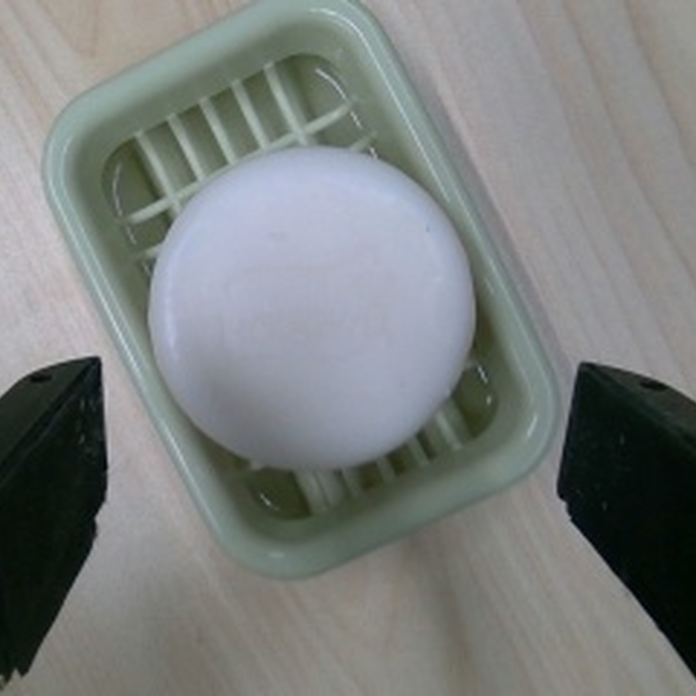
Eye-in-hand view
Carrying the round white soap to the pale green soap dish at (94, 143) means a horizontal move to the left in the frame.
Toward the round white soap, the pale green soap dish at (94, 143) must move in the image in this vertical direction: down.
